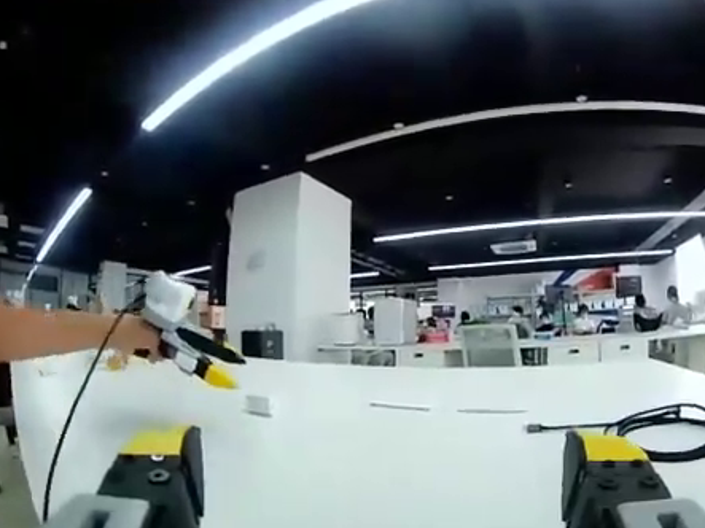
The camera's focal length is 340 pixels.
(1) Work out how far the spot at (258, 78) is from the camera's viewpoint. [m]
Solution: About 2.38 metres from the camera.
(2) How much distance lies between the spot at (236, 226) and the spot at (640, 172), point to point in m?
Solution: ~5.10 metres
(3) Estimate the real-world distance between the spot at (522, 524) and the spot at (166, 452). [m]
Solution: That's roughly 0.23 metres.
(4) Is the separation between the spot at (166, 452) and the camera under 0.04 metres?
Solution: nope
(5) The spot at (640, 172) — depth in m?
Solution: Depth: 2.94 metres.
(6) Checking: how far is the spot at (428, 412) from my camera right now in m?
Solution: Looks like 0.53 metres.
